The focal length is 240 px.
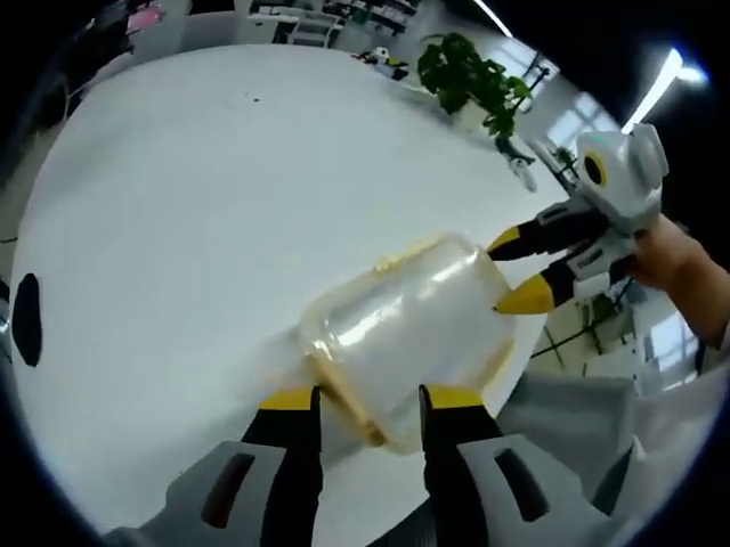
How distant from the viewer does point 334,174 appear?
286 millimetres

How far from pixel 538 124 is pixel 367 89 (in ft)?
15.362

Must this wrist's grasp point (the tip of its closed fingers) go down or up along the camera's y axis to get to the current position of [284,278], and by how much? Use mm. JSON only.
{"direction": "up", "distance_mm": 47}

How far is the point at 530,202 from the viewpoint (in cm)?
60.2

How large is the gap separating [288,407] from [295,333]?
10.4 cm

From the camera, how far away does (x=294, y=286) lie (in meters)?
0.202

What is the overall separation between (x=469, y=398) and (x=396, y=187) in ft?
0.971

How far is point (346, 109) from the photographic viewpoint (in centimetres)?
39.2

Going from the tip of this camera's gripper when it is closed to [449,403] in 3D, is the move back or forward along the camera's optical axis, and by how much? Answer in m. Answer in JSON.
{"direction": "back", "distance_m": 0.040}

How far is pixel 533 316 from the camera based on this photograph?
0.339m

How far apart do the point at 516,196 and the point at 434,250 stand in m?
0.533

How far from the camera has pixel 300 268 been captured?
211 millimetres

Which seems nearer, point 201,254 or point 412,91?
point 201,254

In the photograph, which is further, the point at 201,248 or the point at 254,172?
the point at 254,172

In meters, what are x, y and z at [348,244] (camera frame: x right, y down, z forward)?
(-0.023, -0.030, 0.245)

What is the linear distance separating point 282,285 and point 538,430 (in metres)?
0.335

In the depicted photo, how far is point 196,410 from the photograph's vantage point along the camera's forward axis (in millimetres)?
121

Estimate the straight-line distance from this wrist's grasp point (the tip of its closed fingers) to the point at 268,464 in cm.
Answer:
8.1

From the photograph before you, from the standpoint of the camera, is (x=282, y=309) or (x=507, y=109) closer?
(x=282, y=309)

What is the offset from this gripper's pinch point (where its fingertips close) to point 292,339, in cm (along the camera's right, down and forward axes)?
(-6.0, 0.1, 5.7)

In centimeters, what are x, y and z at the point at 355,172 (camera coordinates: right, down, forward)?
(-2.1, -13.6, 30.4)

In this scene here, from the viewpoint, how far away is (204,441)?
0.112 metres

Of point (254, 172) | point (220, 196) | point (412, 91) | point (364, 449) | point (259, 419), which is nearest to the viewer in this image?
point (259, 419)

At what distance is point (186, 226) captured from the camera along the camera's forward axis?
0.178 metres

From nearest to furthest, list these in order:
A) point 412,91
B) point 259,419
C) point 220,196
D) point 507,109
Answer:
point 259,419 → point 220,196 → point 507,109 → point 412,91

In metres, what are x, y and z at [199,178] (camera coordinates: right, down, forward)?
(-0.191, -0.107, 0.204)

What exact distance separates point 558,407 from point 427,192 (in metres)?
0.364
